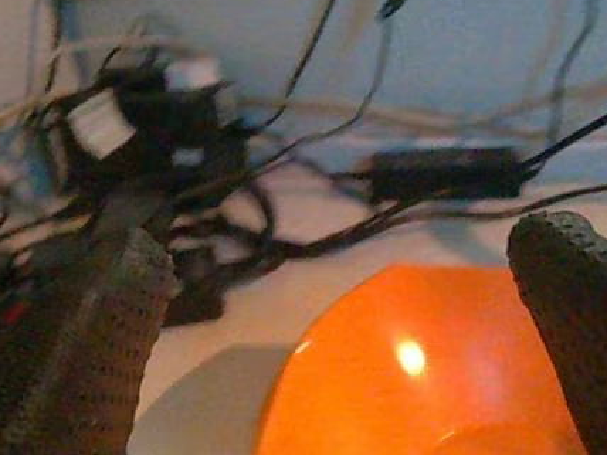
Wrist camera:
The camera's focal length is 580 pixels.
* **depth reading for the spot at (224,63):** 23.2 in.
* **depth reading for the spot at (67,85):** 23.4 in.
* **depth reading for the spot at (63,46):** 24.4 in.
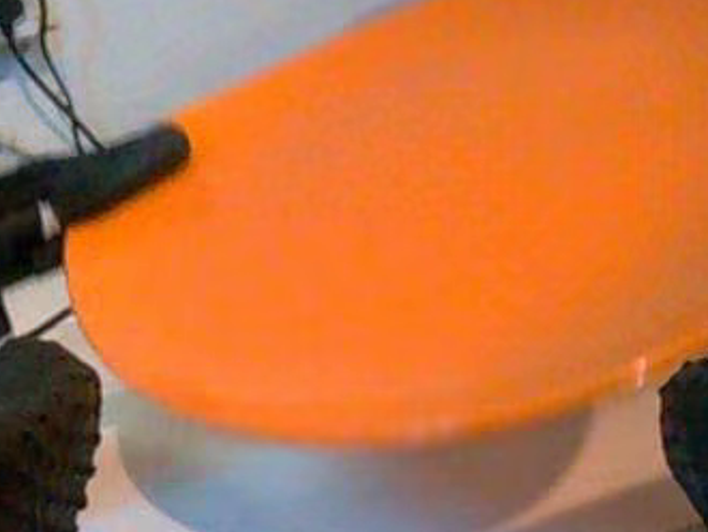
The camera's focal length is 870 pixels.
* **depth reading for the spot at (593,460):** 10.8 in.
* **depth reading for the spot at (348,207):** 10.1 in.
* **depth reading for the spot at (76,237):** 10.9 in.
